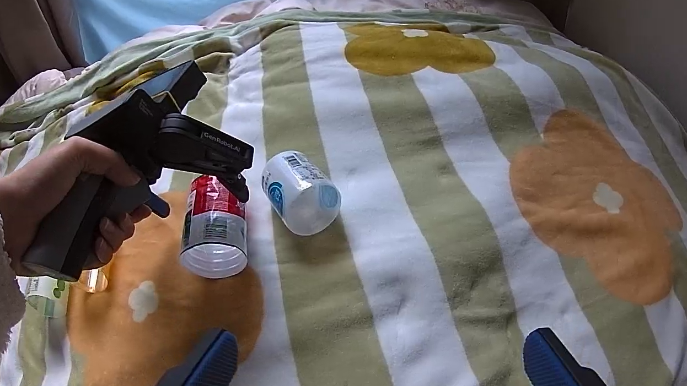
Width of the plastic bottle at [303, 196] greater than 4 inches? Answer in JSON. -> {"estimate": false}
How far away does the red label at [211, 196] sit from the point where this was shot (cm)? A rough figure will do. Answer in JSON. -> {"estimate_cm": 28}
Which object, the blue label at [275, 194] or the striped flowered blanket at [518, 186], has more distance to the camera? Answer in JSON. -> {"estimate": "striped flowered blanket"}
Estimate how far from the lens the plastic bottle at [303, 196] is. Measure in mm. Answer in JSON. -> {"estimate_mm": 295}
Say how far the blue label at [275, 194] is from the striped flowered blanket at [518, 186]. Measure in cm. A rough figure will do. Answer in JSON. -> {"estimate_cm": 26}
